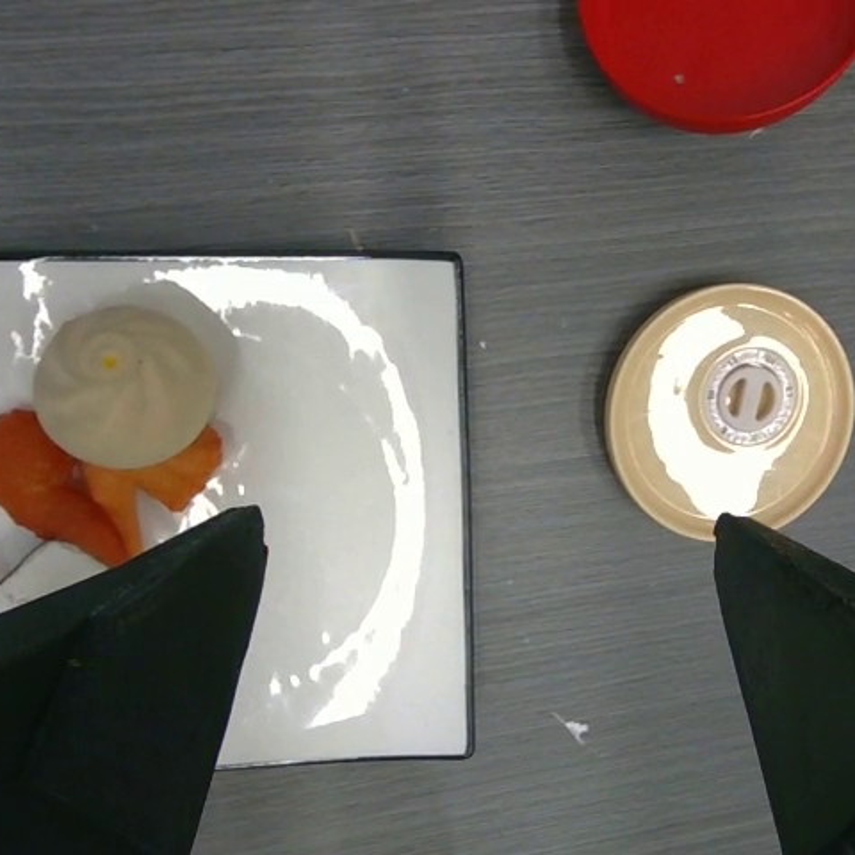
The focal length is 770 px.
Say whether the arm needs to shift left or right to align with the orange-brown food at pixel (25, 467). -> Left.
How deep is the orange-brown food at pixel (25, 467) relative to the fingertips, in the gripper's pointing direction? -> 91 mm.
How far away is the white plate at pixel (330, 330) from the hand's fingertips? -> 177 mm.
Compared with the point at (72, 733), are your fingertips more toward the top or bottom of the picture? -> Top.
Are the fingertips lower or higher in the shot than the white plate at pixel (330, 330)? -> Lower.
